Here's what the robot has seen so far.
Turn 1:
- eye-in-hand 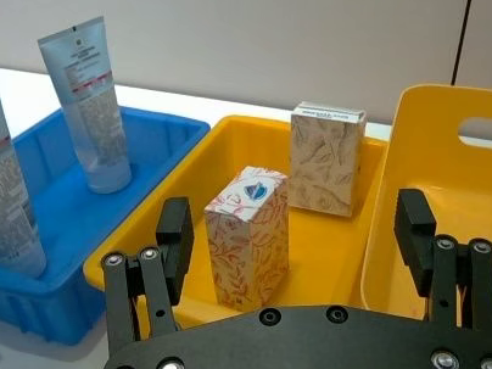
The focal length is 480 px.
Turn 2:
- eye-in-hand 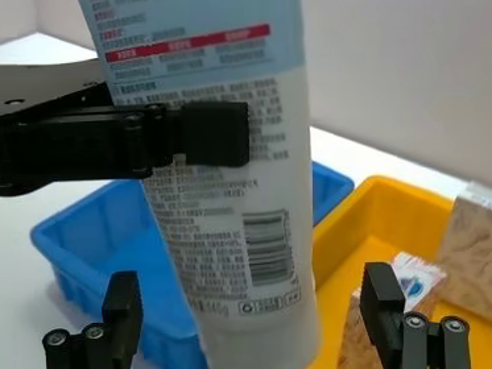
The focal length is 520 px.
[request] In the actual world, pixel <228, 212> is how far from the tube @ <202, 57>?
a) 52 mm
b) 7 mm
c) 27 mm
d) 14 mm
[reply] a)
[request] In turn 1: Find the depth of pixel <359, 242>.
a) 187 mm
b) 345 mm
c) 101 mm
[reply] b)
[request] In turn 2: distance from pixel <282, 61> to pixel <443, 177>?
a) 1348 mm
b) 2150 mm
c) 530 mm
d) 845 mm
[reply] c)
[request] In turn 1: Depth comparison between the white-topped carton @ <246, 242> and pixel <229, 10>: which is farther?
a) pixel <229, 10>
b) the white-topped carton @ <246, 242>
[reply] a)
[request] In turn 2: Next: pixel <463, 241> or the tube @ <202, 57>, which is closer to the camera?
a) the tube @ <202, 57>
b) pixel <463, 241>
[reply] a)
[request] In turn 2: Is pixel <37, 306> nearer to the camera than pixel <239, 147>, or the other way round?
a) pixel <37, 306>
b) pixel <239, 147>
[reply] b)
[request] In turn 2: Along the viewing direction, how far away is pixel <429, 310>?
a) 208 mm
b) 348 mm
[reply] b)
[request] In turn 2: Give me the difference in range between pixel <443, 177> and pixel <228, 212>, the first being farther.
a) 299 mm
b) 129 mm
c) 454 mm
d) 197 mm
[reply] c)
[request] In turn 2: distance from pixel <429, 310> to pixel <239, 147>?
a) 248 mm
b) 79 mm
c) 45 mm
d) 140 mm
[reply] a)
